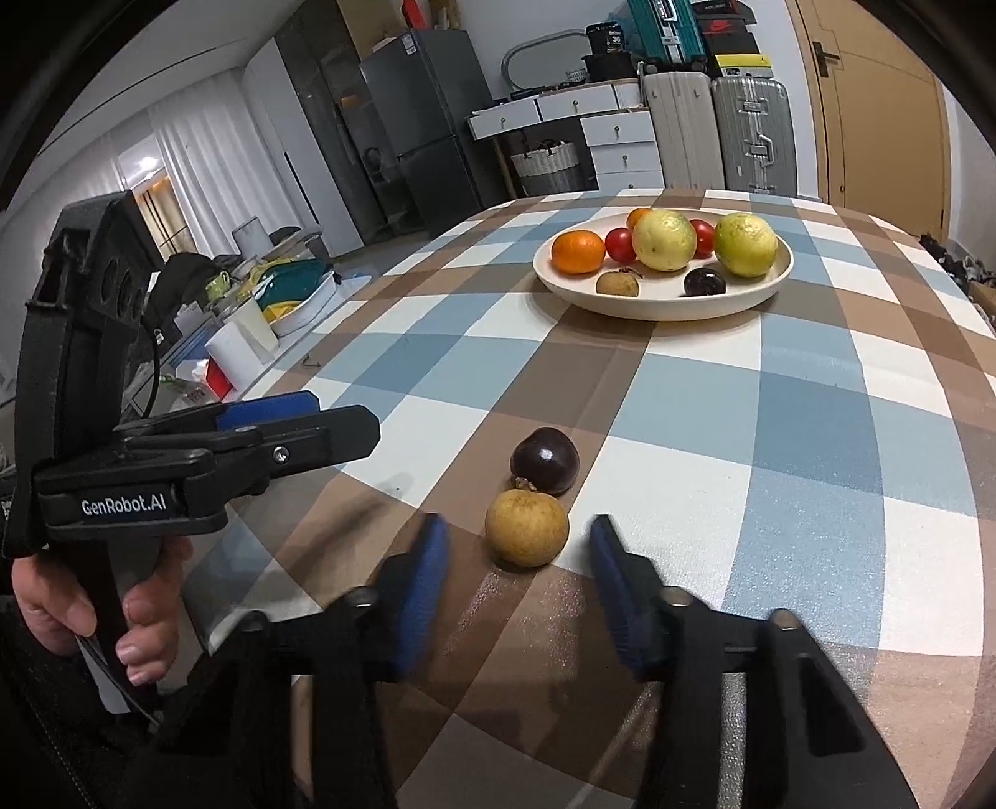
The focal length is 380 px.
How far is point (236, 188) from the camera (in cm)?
215.1
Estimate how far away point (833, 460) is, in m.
0.120
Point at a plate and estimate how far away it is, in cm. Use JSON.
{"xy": [662, 304], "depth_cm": 18.5}
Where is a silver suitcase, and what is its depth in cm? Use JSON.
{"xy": [762, 175], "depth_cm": 112.1}
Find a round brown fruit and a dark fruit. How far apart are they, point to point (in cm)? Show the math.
Round brown fruit: at (527, 526), depth ~ 11.9 cm
Dark fruit: at (548, 462), depth ~ 14.2 cm
Difference in the image plane ~ 2.1 cm
Depth difference = 14.2 - 11.9 = 2.3 cm
Straight-line distance = sqrt(difference in the image plane**2 + depth difference**2) = sqrt(2.1**2 + 2.3**2) = 3.1 cm
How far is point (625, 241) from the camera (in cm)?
26.0
